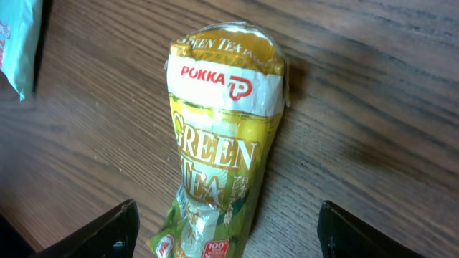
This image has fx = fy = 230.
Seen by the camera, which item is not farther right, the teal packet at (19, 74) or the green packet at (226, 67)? the teal packet
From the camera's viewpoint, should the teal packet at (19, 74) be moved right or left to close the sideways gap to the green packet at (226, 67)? right
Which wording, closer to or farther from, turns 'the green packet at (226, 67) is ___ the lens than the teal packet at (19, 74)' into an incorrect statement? farther from
